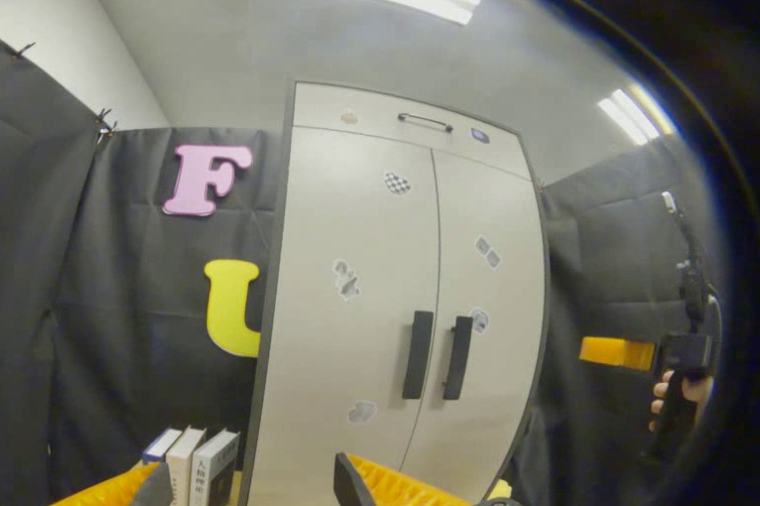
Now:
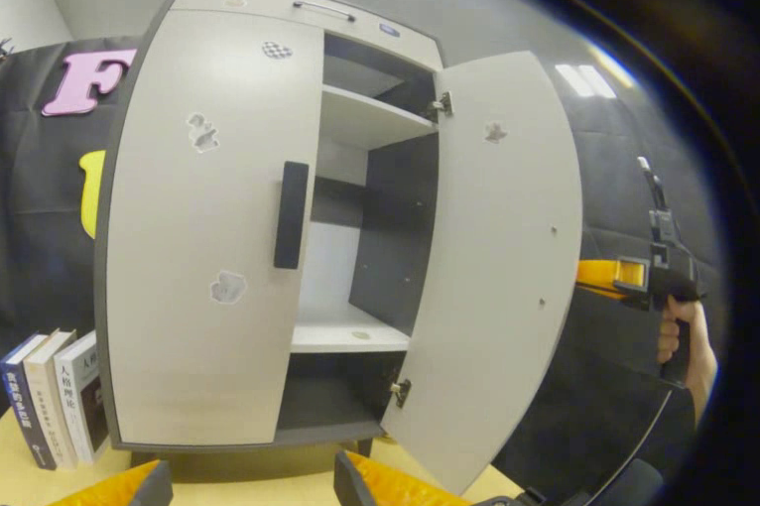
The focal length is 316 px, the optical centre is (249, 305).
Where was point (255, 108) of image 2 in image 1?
[387, 256]
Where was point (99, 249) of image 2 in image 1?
[259, 378]
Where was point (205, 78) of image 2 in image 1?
[346, 226]
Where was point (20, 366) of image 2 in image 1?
[162, 458]
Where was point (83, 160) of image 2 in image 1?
[208, 267]
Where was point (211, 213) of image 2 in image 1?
[354, 351]
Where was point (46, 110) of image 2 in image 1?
[166, 208]
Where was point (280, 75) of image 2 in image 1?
[403, 215]
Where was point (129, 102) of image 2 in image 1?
[280, 241]
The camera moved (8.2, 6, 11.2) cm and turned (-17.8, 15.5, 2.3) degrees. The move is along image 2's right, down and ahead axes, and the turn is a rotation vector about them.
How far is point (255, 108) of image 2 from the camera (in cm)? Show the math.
Same point in image 1: (387, 256)
Lens distortion: too large to triangulate
Depth by eye ≈ 36.1 cm
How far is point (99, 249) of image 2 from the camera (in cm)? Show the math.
Same point in image 1: (259, 378)
Lens distortion: too large to triangulate
Depth by eye ≈ 38.1 cm
